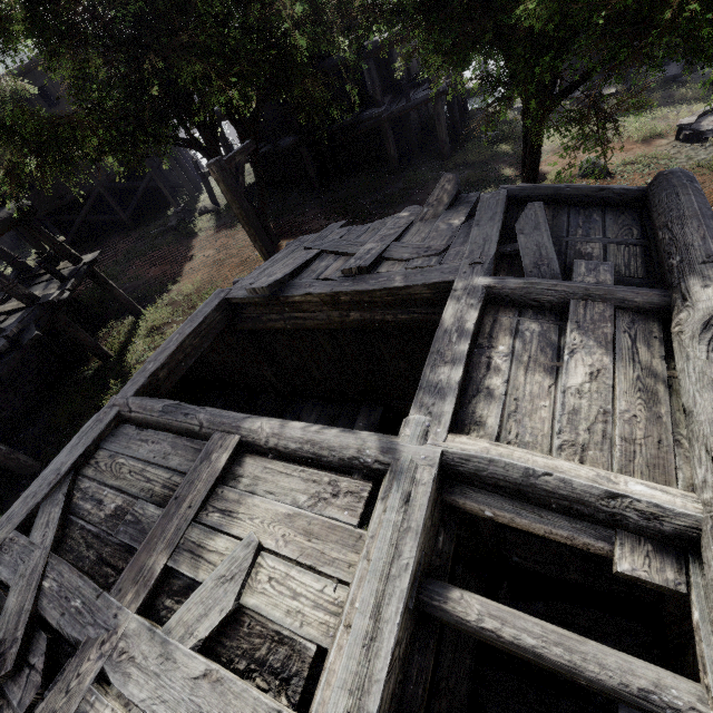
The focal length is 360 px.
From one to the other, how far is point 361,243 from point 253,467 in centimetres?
420

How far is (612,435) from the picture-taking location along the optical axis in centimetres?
297

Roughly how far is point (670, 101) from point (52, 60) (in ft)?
68.0

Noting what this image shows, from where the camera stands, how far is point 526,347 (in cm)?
369

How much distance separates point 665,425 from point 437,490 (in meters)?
1.95

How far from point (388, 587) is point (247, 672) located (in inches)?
45.0

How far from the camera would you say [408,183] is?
15.6 meters

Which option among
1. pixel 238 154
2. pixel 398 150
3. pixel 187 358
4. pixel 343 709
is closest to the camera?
pixel 343 709

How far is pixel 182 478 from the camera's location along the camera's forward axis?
3912mm

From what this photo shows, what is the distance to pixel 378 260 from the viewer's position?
17.8 ft

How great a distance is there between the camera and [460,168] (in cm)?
1548

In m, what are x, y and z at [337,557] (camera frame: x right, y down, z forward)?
(-0.15, 1.56, 2.77)

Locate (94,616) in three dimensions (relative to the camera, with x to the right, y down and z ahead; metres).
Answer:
(-2.22, 2.20, 3.02)

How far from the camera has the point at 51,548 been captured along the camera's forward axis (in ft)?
12.2

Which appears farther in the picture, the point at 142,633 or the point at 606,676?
the point at 142,633

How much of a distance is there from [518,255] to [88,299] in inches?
803

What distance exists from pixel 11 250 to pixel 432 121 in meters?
33.7

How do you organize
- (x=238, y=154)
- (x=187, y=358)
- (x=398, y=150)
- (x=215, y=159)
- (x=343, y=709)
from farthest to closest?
(x=398, y=150), (x=238, y=154), (x=215, y=159), (x=187, y=358), (x=343, y=709)

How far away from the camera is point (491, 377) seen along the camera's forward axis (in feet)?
11.5

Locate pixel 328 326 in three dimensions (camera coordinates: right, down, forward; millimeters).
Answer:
(-469, -487, 5883)

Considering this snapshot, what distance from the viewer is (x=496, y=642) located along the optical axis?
233cm

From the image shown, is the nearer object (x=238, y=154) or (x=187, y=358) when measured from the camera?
(x=187, y=358)

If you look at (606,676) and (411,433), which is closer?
(606,676)
